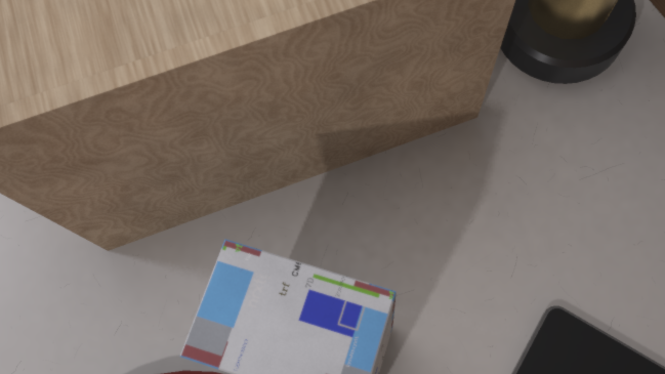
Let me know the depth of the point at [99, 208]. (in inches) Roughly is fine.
around 17 inches
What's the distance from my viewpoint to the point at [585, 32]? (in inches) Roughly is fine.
around 19 inches
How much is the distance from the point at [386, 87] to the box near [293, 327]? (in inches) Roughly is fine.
around 7 inches
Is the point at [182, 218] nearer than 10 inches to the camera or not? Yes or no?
no
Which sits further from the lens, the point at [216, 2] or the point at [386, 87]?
the point at [386, 87]
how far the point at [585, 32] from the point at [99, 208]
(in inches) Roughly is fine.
around 15 inches
